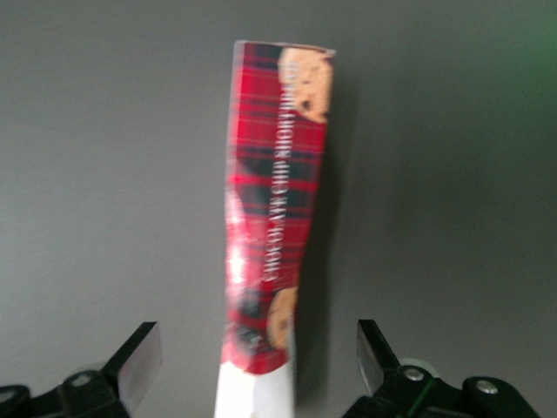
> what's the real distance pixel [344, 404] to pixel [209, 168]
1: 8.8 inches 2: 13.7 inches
1
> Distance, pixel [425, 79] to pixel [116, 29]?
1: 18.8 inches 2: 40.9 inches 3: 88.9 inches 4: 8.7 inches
4
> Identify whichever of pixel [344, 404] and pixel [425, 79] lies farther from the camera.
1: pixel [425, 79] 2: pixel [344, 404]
2
